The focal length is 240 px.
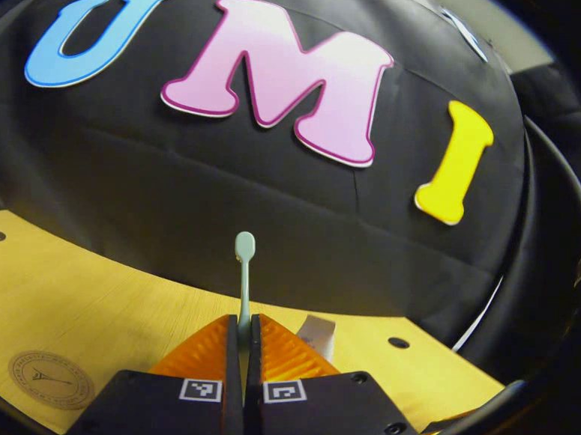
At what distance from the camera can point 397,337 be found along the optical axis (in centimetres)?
42.4

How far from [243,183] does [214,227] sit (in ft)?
0.306

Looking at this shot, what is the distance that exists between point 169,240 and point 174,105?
251 millimetres

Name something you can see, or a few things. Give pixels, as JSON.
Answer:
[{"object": "toothbrush", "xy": [244, 274]}]

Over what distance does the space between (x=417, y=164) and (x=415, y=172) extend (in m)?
0.019

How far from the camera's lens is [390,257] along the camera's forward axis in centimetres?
45.9

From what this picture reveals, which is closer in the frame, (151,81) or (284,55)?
(151,81)

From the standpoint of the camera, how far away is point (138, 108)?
27.8 centimetres

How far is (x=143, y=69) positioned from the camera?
257 mm

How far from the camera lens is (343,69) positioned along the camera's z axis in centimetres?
34.6

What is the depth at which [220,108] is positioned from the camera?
313 millimetres

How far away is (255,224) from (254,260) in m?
0.073

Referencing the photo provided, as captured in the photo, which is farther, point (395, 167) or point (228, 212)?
point (395, 167)

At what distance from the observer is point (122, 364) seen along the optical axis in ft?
0.527

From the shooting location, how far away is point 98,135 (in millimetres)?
275

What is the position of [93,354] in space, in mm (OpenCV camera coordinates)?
(-200, 175, 149)

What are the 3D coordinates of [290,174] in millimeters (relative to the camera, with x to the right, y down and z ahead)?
(1, -76, 374)

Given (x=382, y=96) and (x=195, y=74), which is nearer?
(x=195, y=74)
